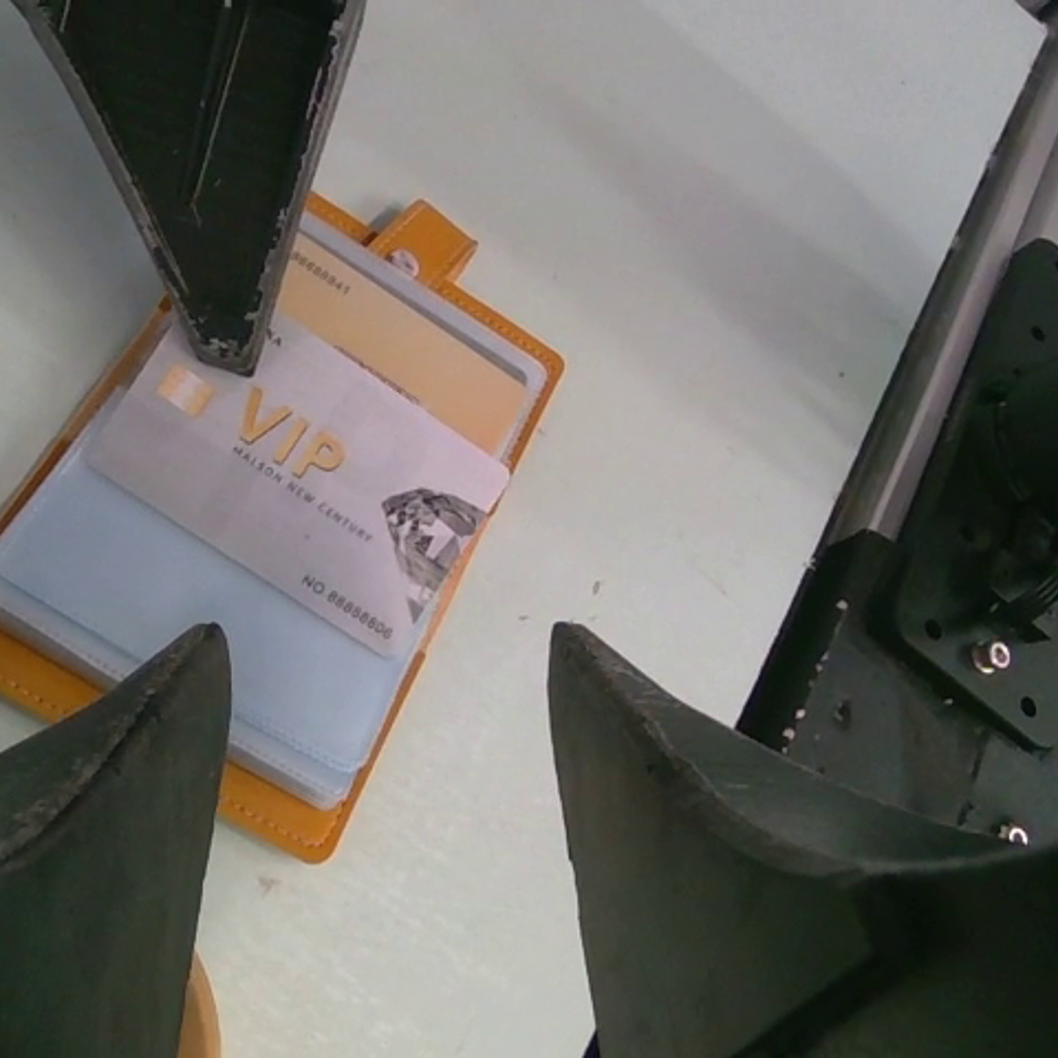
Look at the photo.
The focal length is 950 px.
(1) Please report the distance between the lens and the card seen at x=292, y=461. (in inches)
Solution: 8.7 inches
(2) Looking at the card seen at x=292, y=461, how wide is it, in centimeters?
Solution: 5.5 centimeters
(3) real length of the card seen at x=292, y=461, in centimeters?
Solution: 8.5 centimeters
